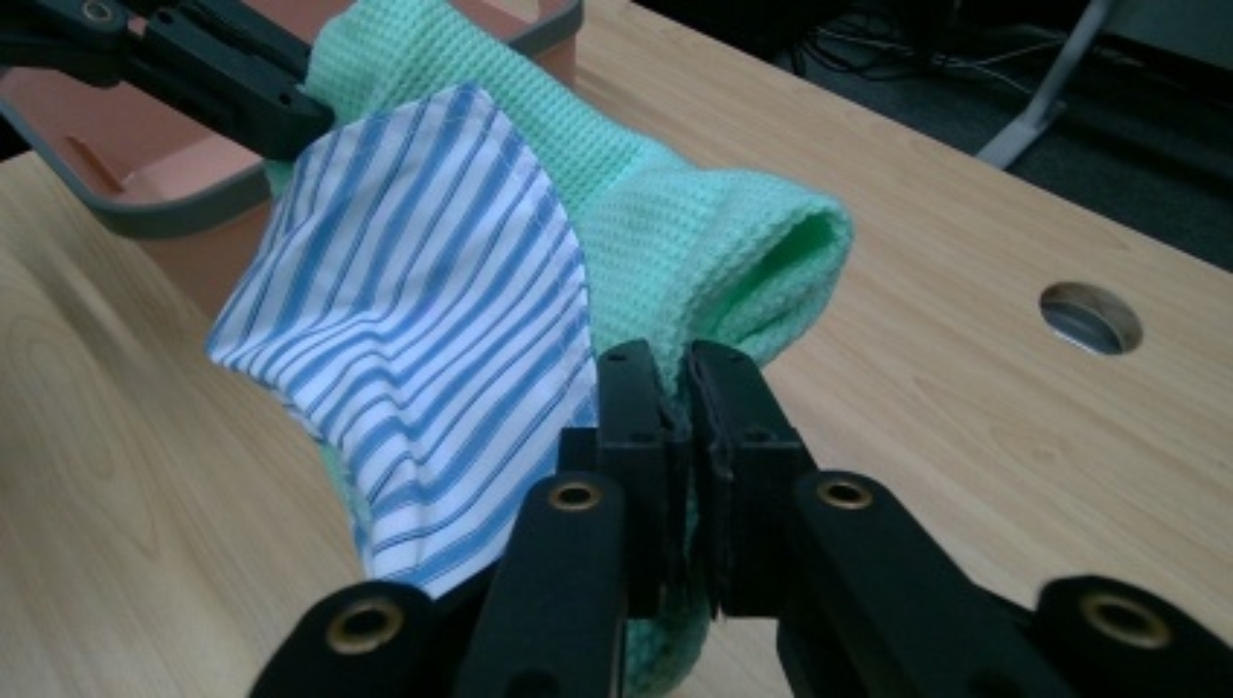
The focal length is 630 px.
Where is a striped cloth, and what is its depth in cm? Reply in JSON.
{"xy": [405, 318], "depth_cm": 14.7}
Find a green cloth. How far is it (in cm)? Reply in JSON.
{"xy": [713, 245], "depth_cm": 10.7}
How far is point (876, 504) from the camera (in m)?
0.066
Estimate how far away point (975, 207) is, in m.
0.381
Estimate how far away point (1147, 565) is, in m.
0.254
